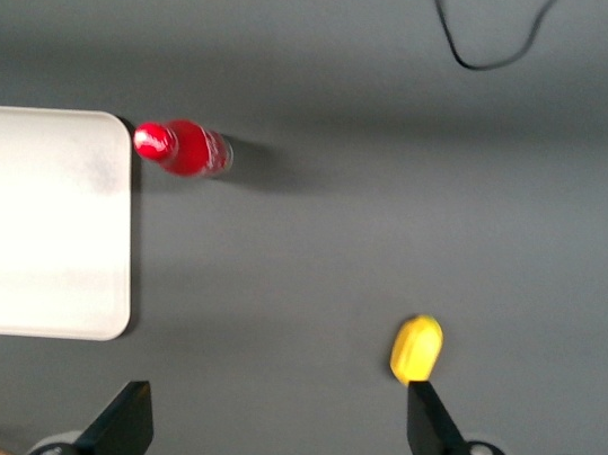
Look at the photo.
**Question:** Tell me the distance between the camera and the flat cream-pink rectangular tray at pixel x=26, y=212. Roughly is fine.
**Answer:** 507mm

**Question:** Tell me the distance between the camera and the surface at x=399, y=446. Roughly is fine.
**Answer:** 538mm

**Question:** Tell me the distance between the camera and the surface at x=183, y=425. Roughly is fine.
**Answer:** 534mm

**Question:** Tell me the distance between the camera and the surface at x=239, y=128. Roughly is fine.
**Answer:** 500mm

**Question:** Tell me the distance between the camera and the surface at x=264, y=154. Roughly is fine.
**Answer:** 503mm

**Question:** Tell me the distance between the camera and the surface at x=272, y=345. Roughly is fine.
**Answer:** 525mm

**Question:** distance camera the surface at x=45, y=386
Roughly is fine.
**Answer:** 528mm

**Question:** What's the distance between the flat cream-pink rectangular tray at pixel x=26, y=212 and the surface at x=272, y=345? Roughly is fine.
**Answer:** 331mm

